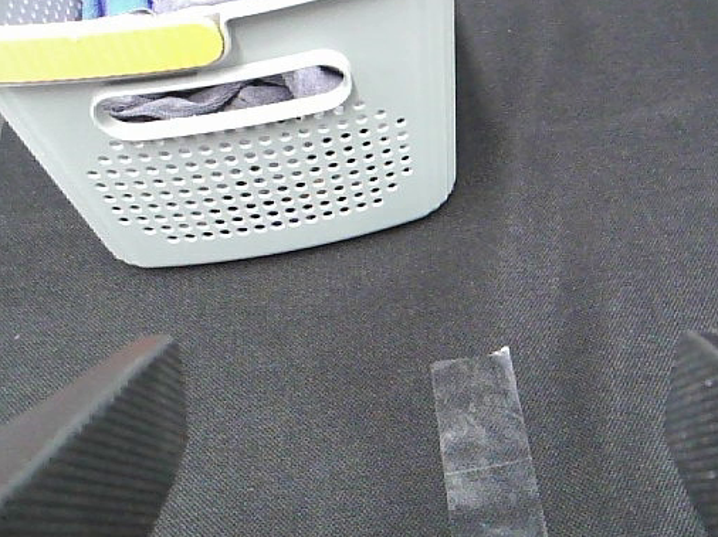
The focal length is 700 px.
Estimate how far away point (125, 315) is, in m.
0.430
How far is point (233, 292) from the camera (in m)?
0.435
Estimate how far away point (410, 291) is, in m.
0.426
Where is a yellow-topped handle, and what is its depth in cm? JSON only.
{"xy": [102, 46], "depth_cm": 30.2}
